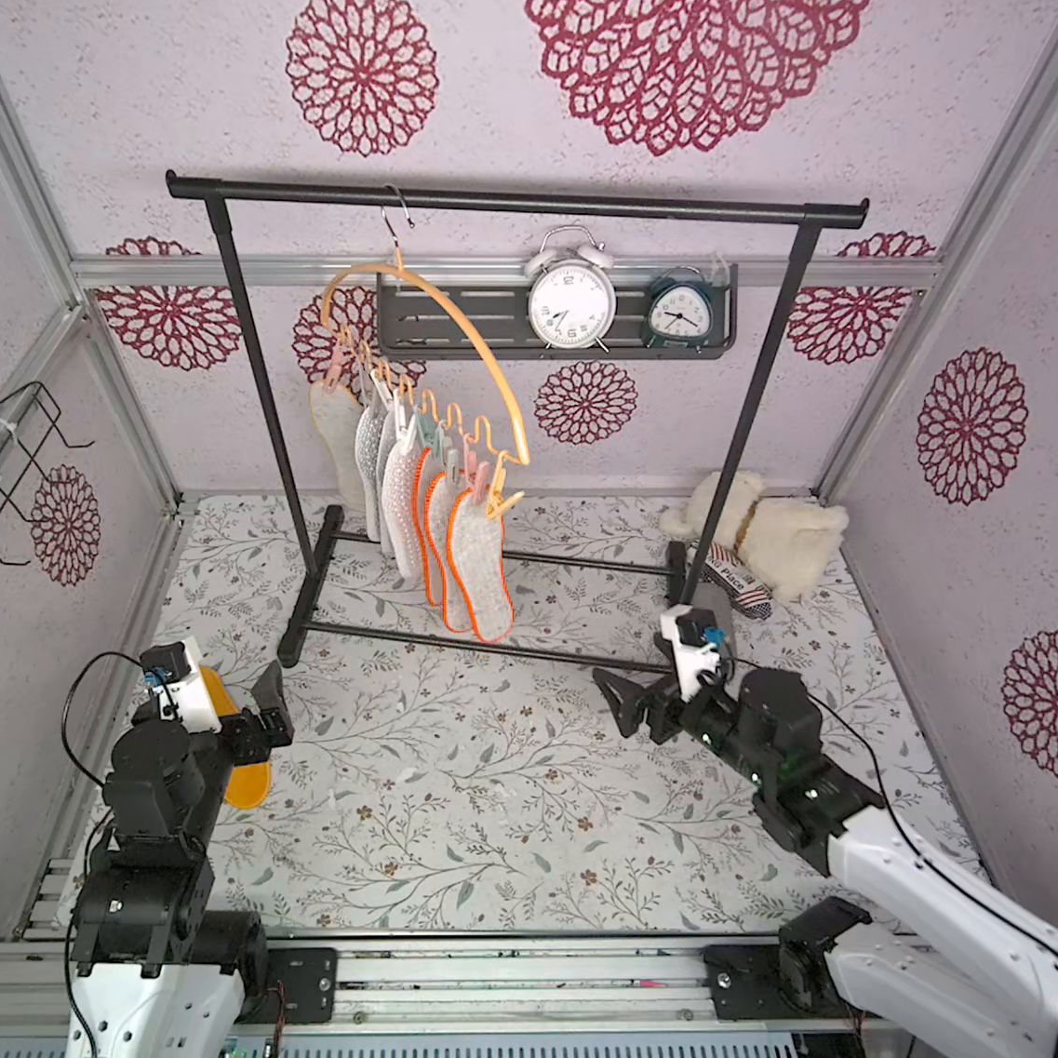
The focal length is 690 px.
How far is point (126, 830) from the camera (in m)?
0.522
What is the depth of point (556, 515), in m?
1.211
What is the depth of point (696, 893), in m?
0.821
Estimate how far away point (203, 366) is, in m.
1.076
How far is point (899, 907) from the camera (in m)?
0.537
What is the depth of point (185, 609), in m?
1.083
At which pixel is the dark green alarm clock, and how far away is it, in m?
(680, 312), 0.917 m
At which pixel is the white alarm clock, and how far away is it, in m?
(569, 304), 0.887 m
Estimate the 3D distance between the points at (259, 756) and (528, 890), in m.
0.374
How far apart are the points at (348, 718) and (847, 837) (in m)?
0.625
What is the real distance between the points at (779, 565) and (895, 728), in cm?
27.1
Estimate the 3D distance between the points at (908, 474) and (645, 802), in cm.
66.0
